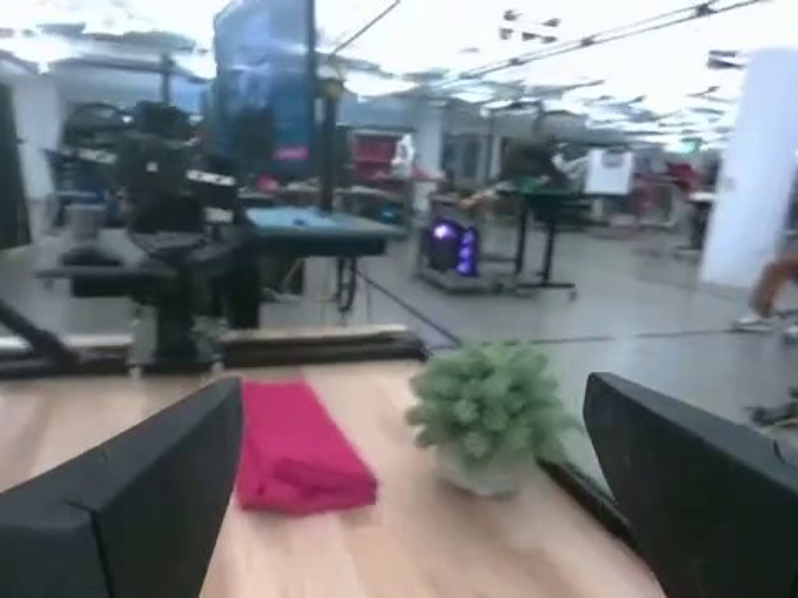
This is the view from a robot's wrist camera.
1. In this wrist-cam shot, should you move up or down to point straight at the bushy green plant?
Down.
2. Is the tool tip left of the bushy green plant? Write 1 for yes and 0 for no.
1
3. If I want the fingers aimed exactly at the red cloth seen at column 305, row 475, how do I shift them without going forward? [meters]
Left 0.064 m, then down 0.261 m.
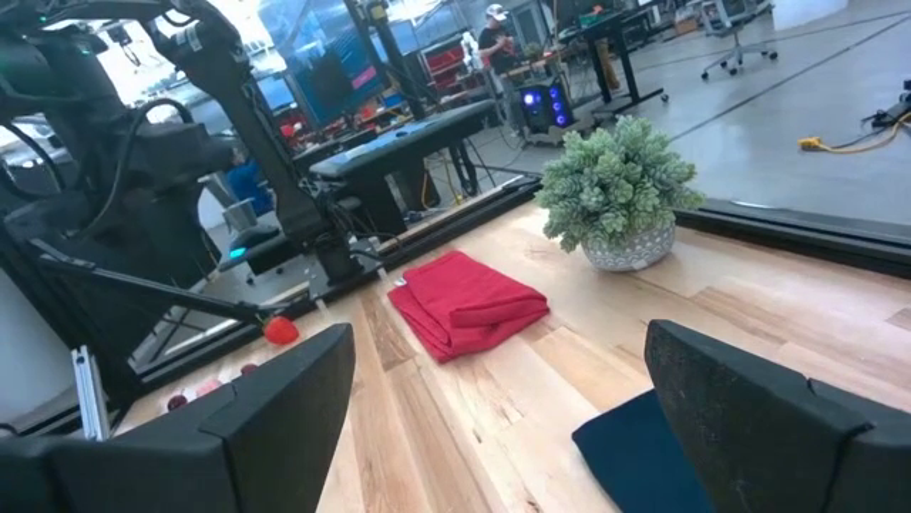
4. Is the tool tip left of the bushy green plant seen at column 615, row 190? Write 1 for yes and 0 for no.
1
